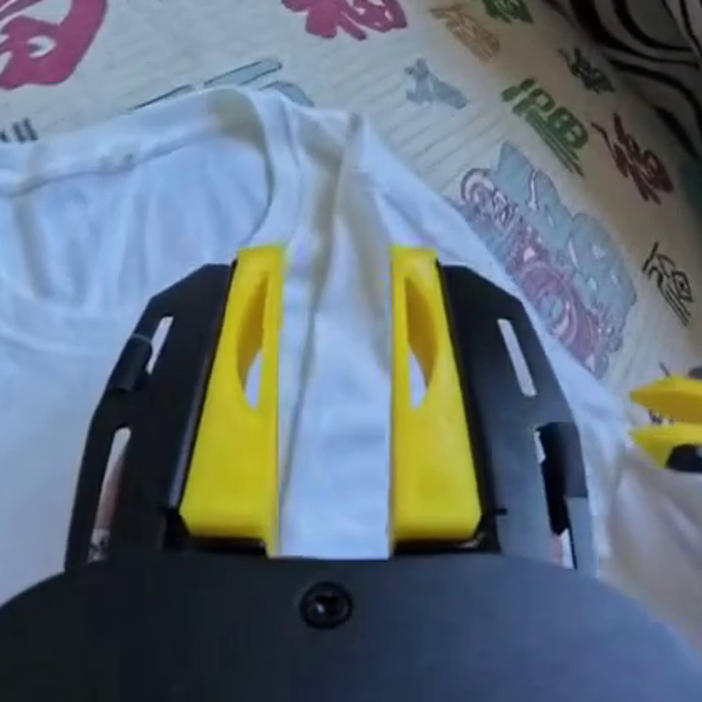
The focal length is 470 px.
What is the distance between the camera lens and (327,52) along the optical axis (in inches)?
14.51

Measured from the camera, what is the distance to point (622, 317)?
409 mm

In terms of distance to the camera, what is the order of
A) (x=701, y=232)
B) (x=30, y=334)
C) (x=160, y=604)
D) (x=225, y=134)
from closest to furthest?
(x=160, y=604) < (x=30, y=334) < (x=225, y=134) < (x=701, y=232)

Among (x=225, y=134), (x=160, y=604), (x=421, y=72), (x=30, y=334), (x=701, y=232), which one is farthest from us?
(x=701, y=232)

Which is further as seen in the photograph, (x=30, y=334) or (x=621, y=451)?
(x=621, y=451)

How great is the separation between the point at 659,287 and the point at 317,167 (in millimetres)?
396

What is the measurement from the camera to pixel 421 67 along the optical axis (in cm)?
40.9

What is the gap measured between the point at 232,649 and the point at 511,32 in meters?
0.69

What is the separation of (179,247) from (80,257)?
0.06m

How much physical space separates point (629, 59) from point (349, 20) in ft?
1.70

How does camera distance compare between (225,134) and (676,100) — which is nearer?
(225,134)

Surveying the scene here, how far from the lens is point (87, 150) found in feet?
0.86

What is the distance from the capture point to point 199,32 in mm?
322

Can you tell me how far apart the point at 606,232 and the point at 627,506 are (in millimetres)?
274

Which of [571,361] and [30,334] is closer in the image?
[30,334]

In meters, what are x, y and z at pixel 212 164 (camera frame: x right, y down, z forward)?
(-0.097, -0.127, 0.297)

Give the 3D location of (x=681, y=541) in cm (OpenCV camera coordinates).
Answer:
(29.9, 19.3, 36.2)

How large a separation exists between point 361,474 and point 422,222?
0.629ft

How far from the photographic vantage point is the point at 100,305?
24.7cm

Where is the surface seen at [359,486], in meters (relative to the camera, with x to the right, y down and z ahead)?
(0.005, 0.081, 0.277)

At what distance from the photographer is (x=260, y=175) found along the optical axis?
30.8cm

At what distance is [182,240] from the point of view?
276 millimetres

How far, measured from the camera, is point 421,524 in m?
0.07
